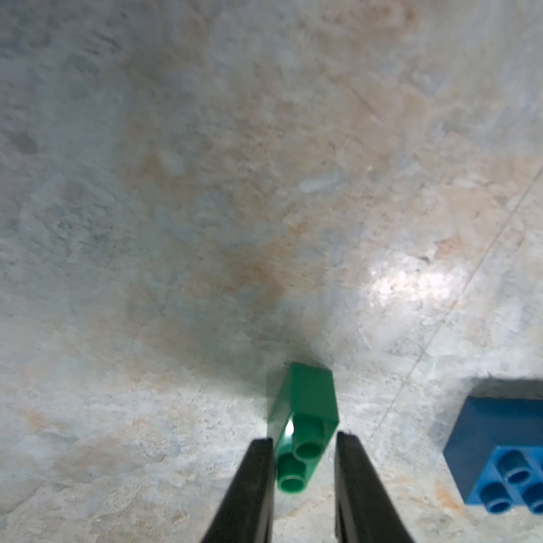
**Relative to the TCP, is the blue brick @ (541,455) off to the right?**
yep

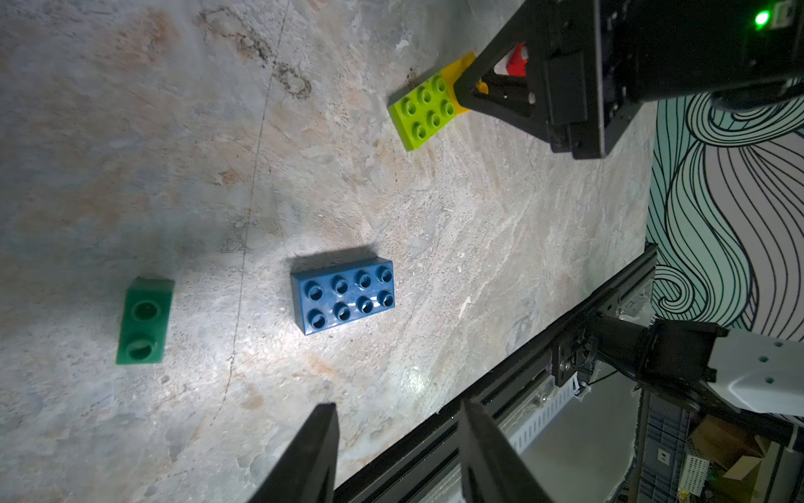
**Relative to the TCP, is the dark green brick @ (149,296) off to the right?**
nope

